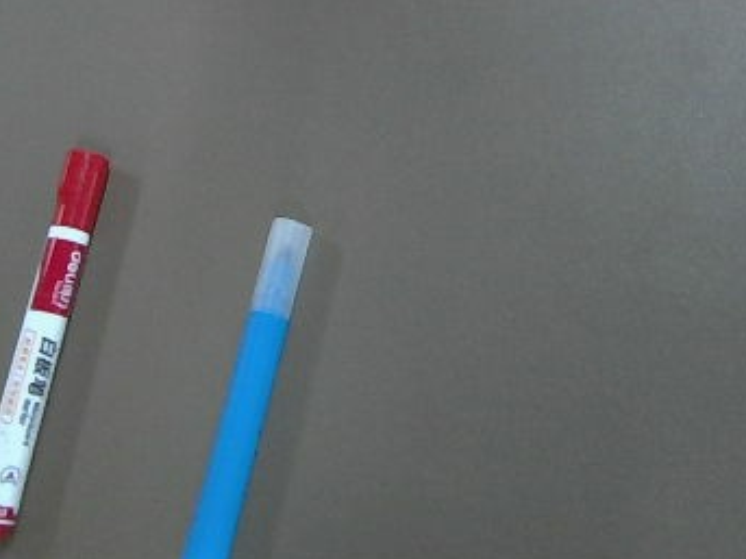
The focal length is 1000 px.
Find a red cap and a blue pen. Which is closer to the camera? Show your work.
Red cap: at (85, 170), depth ≈ 39.0 cm
Blue pen: at (205, 557), depth ≈ 33.7 cm
Comparison: 33.7 < 39.0
Answer: blue pen
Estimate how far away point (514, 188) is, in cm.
37.4
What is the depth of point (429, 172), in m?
0.381
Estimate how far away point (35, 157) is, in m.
0.406
